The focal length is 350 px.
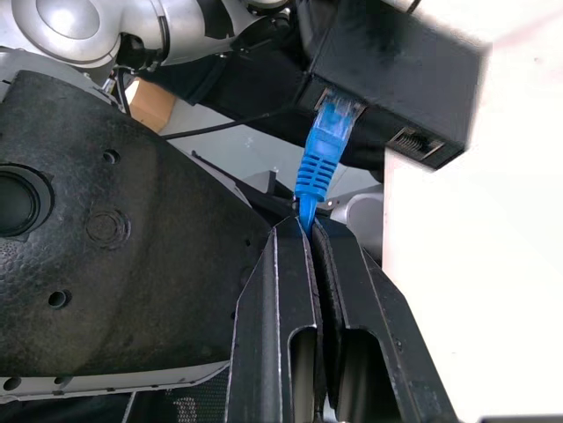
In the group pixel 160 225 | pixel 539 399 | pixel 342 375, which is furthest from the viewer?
pixel 160 225

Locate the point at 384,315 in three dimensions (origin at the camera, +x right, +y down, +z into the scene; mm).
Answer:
(20, 19, 63)

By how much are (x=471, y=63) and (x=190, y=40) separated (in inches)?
9.34

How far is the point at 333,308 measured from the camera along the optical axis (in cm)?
6.4

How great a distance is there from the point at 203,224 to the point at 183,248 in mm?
27

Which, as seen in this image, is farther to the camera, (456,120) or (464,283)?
(464,283)

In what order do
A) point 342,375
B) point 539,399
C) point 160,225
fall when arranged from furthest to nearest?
point 160,225 > point 539,399 > point 342,375

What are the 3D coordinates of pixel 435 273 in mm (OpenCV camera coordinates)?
(101, 40, 221)

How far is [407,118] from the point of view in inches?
3.94

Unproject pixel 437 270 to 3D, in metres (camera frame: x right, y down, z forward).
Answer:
(0.102, 0.038, 0.221)

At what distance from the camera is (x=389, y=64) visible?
10.1cm

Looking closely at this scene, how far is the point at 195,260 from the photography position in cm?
26.7

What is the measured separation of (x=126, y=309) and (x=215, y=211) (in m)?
0.104

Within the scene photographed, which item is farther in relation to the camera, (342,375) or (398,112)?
(398,112)

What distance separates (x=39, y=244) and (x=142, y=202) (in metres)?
0.064

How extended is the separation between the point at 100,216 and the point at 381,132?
6.86 inches

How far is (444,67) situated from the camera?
4.10 inches

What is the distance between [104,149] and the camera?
8.51 inches

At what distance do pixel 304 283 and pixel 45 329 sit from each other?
185 millimetres

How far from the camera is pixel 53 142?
0.643 feet

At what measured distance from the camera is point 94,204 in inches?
8.14

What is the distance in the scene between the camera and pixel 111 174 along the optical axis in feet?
0.713
